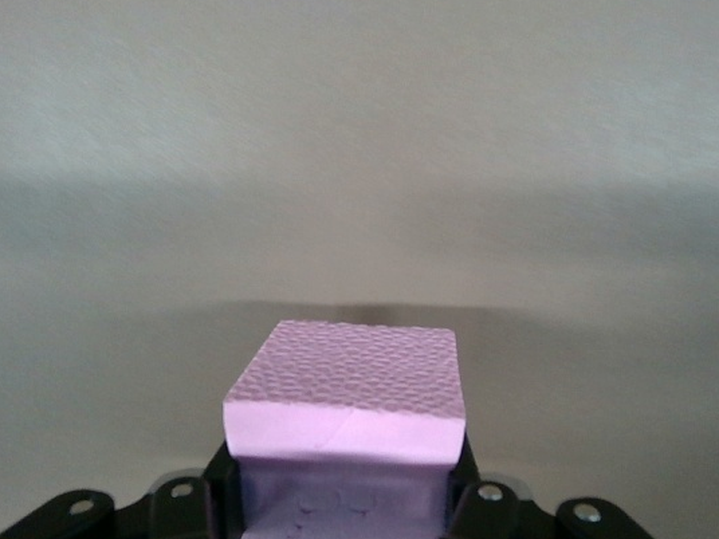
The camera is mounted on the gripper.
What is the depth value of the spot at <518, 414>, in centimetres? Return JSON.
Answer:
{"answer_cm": 23.1}
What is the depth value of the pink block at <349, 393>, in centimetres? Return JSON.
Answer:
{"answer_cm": 13.1}
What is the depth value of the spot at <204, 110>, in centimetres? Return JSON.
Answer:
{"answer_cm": 21.5}
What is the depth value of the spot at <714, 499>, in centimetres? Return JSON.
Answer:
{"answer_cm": 23.4}
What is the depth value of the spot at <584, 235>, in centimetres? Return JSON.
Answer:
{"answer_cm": 21.5}
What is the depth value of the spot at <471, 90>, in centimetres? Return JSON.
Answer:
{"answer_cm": 20.7}
